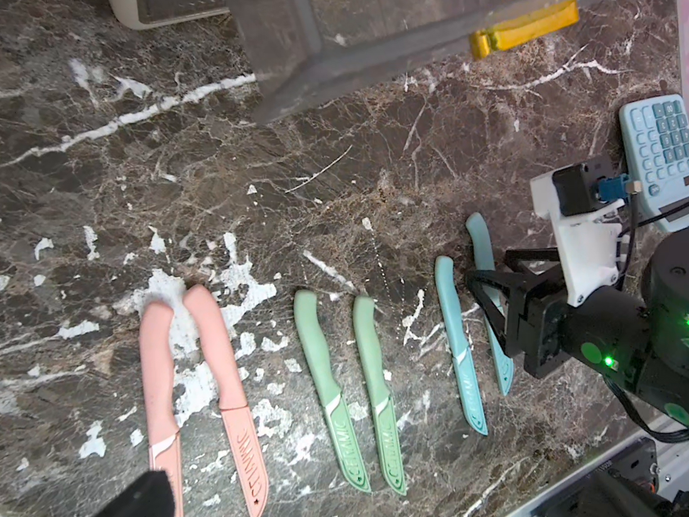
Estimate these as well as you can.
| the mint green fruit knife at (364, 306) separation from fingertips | 0.24 m |
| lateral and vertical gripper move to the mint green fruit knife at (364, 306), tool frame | left: 0.01 m, down: 0.10 m |
